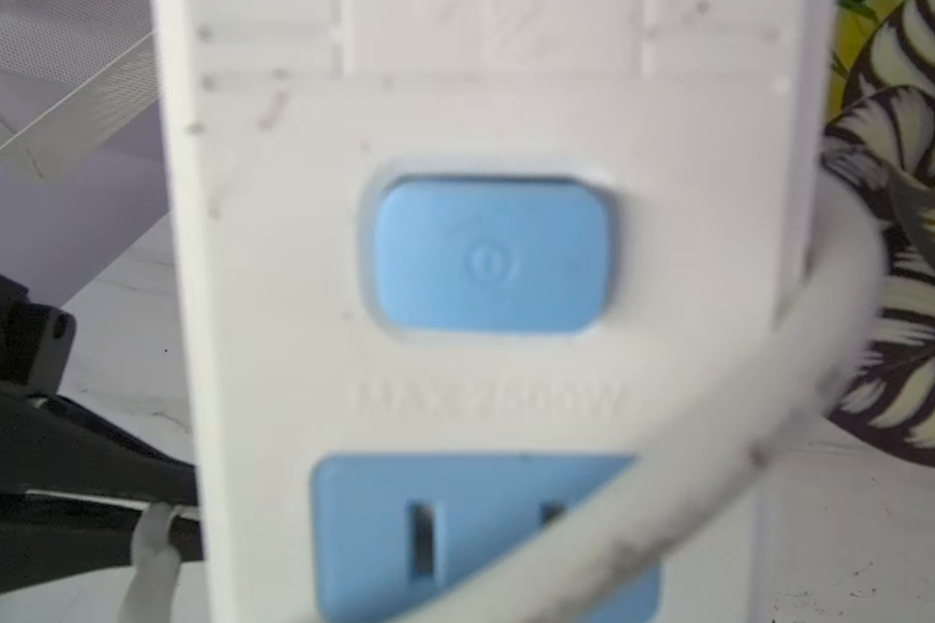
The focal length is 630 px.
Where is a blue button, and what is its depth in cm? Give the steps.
Location: (489, 250)
Endpoints: (373, 254), (611, 257)
Size in the image = √((611 − 373)² + (257 − 254)²) = 238 px
True size ≈ 2.1 cm
Distance = focal length × true size ÷ size in the image = 630 × 2.1 ÷ 238 = 5.6 cm
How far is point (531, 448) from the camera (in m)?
0.059
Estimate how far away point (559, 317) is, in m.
0.055
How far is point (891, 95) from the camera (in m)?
0.158
